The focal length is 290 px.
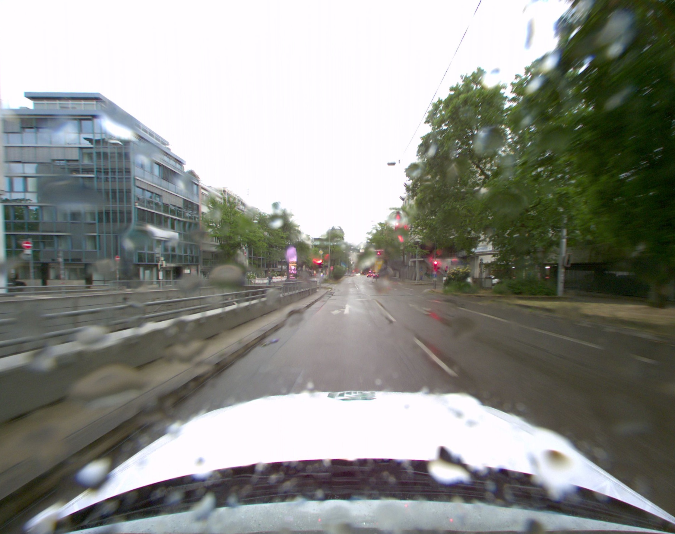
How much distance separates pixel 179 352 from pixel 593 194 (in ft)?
44.6

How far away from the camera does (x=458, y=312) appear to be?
1278cm

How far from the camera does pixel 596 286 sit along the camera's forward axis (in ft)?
85.3

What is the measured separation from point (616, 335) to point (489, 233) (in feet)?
89.2

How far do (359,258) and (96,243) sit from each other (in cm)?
4100

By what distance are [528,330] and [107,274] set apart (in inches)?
1689

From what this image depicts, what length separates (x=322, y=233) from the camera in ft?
215

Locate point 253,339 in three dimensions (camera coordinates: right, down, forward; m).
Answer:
(-1.91, 1.65, 6.67)

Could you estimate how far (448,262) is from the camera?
1894 inches

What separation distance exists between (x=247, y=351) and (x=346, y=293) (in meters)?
21.4

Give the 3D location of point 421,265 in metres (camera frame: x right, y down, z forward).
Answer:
(18.78, -0.13, 64.68)

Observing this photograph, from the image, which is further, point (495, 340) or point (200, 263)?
point (200, 263)

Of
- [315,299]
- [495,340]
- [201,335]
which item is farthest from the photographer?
[315,299]

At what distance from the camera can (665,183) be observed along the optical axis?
9.80 metres

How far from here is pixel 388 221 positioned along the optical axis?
5019cm

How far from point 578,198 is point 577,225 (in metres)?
7.16

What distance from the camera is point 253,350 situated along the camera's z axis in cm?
662

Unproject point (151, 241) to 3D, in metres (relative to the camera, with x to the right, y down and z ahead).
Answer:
(-22.08, -2.94, 35.75)

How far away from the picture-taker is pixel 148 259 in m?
35.1

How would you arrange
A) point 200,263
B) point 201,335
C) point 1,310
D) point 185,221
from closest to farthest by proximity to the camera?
1. point 201,335
2. point 1,310
3. point 185,221
4. point 200,263

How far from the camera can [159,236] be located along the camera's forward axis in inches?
1451

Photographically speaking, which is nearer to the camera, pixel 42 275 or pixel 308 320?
pixel 308 320
